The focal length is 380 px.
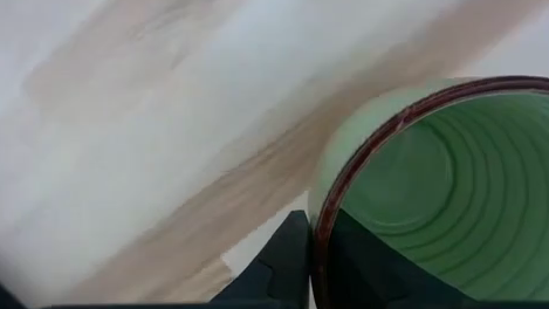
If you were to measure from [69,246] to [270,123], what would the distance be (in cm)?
12.8

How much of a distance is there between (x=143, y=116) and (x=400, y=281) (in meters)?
0.16

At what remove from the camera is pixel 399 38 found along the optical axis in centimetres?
17.6

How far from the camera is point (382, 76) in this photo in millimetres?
180

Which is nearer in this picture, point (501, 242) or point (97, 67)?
point (501, 242)

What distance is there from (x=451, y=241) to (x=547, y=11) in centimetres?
11.7

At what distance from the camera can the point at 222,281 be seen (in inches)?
8.07

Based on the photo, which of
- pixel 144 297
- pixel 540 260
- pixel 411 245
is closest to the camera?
pixel 540 260

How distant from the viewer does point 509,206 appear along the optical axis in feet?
0.43

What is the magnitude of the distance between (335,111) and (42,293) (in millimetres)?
189

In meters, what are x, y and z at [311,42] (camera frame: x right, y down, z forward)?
(0.017, -0.052, 0.177)

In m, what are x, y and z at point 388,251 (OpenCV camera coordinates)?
(0.023, 0.020, 0.078)

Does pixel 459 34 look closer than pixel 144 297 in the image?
Yes

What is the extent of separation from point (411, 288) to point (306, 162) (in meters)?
0.13

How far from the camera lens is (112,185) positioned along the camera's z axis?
195mm

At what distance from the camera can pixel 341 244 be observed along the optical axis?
0.08 m

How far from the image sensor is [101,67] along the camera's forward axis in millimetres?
183

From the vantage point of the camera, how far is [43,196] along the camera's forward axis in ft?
0.65

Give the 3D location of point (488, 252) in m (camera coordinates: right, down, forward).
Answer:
(0.076, 0.035, 0.132)

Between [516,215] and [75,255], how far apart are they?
20.9 centimetres

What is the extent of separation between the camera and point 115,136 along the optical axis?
0.623 feet

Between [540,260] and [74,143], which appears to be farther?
[74,143]

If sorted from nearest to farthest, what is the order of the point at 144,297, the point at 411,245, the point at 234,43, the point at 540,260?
1. the point at 540,260
2. the point at 411,245
3. the point at 234,43
4. the point at 144,297
